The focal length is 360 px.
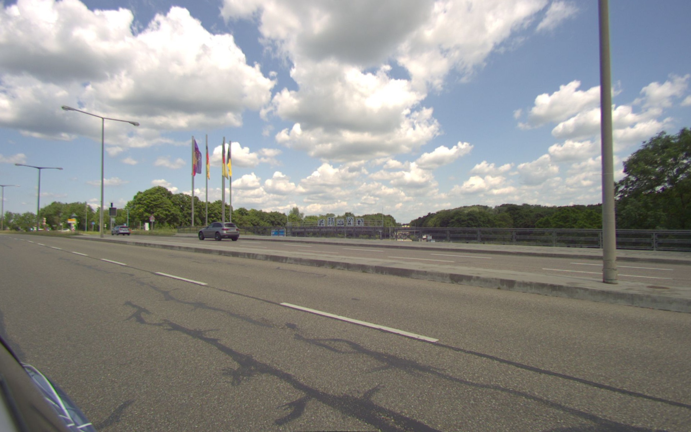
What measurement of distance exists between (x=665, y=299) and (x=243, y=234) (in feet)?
94.7

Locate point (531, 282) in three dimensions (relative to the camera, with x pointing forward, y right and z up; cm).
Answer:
(680, 362, -124)

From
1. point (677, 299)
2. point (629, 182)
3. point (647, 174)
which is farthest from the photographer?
point (629, 182)

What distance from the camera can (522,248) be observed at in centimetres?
2062

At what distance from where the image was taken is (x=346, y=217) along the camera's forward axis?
6365 cm

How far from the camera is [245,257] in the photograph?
1357 centimetres

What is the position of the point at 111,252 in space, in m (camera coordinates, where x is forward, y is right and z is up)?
(18.03, -11.47, -1.86)

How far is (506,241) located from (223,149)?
65423 millimetres

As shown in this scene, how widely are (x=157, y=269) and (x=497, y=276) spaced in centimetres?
973

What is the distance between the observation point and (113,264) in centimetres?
1286

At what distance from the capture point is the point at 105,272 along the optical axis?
1069 cm

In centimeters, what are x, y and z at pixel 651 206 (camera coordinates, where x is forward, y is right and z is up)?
(1924, 1667, 41)

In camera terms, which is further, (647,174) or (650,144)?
(650,144)

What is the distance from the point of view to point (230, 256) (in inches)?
563

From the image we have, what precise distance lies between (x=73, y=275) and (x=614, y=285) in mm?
13000

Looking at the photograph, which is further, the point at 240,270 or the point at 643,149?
the point at 643,149

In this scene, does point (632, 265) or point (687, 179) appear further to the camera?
point (687, 179)

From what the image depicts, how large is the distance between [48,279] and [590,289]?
40.8ft

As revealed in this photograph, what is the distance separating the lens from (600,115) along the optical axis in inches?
261

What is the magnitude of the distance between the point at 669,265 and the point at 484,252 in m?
7.49

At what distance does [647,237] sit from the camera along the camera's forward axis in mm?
19280

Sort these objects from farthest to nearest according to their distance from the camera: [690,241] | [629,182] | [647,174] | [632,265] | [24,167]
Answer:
[24,167] > [629,182] > [647,174] > [690,241] > [632,265]

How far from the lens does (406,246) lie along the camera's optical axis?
23.6 metres
